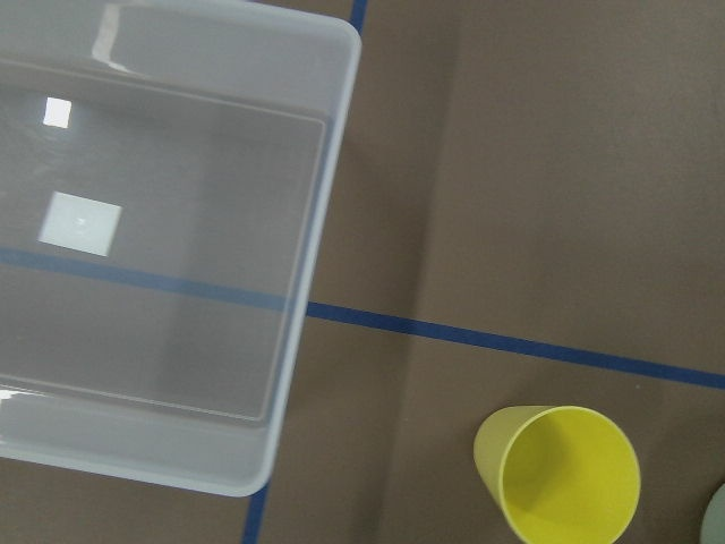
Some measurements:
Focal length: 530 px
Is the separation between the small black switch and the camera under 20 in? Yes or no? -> I can't answer that: there isn't a small black switch in the photo.
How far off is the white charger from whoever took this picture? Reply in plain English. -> I don't see a white charger.
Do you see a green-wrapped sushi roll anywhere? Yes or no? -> No.
